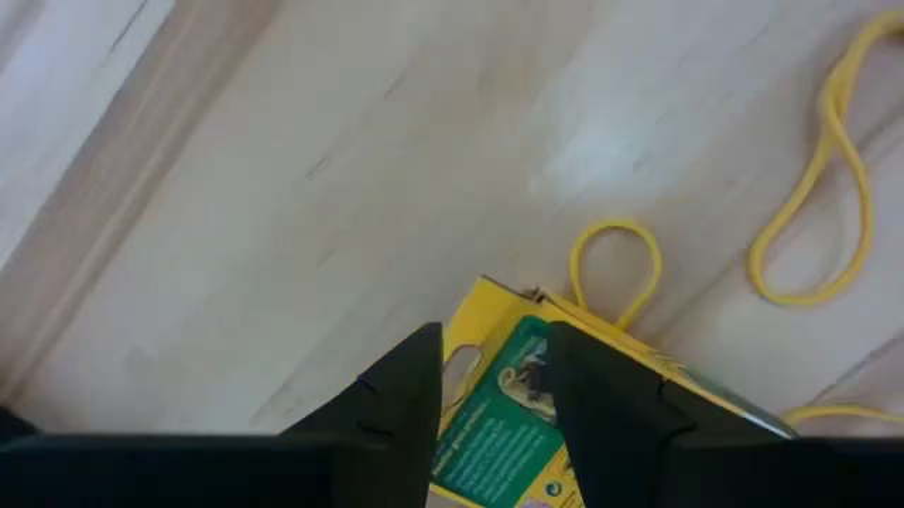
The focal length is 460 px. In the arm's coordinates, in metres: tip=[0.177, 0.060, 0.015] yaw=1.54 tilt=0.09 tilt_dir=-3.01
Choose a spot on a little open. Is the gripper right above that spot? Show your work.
Little open: at (495, 343)
Spot straight below the gripper: (495, 325)
Gap right in the picture ≈ 0.000 m
Gap up in the picture ≈ -0.004 m
Picture right, in the arm's axes = (cos(yaw), sin(yaw)) = (cos(1.54), sin(1.54)) = (0.031, 1.000)
Picture up, in the arm's axes = (-sin(yaw), cos(yaw)) = (-1.000, 0.031)
Move = gap right · picture right + gap up · picture up = 0.000 · (0.031, 1.000) + (-0.004) · (-1.000, 0.031) = (0.004, 0.000) m
Target = tip + move = (0.177, 0.060) + (0.004, 0.000) = (0.181, 0.060) m
Length of the move = √(0.004² + 0.000²) = 0.004 m
Lined up (within 0.02 m)? 0.004 < 0.02, so yes
